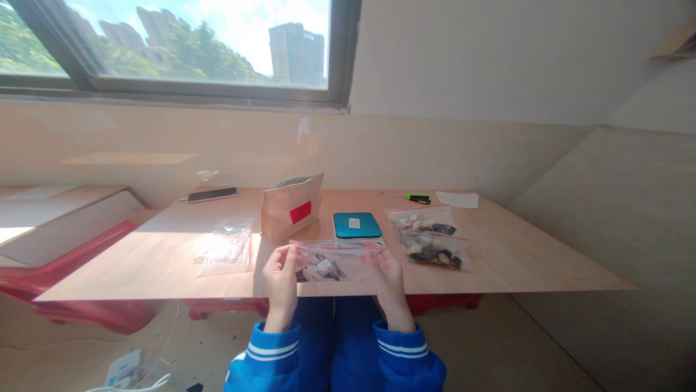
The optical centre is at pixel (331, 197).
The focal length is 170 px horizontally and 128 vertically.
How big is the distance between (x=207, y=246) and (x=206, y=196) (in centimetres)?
31.5

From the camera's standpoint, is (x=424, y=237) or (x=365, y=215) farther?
(x=365, y=215)

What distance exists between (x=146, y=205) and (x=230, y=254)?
2.034 feet

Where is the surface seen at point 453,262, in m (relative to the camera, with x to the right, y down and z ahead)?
(0.289, 0.205, 0.413)

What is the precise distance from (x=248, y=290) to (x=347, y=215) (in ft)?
1.123

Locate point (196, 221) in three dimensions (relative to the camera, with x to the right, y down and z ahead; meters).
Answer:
(-0.407, 0.095, 0.521)

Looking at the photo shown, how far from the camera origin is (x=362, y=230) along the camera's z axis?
486mm

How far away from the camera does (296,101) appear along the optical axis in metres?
0.536

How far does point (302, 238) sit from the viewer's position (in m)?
0.487

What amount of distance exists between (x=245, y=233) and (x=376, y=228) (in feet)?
1.199

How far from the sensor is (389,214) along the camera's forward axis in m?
0.553

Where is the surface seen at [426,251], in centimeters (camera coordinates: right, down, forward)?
(22.7, 17.2, 41.8)

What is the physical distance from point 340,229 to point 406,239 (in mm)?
179

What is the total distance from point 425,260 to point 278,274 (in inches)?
13.64

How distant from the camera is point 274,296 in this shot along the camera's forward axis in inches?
9.82

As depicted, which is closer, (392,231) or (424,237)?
(424,237)

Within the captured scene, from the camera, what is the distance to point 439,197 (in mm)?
734

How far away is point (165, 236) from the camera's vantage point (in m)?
0.466

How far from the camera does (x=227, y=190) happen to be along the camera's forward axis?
0.686 meters

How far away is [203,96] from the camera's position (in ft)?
1.697

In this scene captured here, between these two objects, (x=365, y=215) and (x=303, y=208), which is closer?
(x=303, y=208)
